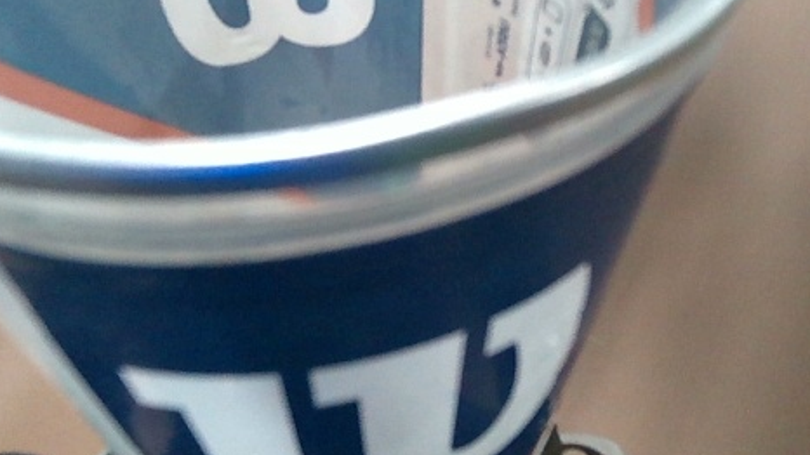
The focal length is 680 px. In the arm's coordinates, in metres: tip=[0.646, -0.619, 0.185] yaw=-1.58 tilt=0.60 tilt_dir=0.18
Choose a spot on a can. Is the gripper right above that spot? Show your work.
Can: at (284, 59)
Going straight down, the gripper lands at: (380, 421)
Error right in the image ≈ -0.013 m
Error up in the image ≈ 0.072 m
Image right, in the arm's axes = (cos(yaw), sin(yaw)) = (cos(-1.58), sin(-1.58)) = (-0.009, -1.000)
Image up, in the arm's axes = (-sin(yaw), cos(yaw)) = (1.000, -0.009)
Move = error right × image right + error up × image up = -0.013 × (-0.009, -1.000) + 0.072 × (1.000, -0.009) = (0.072, 0.012) m
Goal = tip + move = (0.646, -0.619) + (0.072, 0.012) = (0.718, -0.607) m
Length of the move = √(0.072² + 0.012²) = 0.073 m
Lined up (within 0.02 m)? 0.073 ≥ 0.02, so no
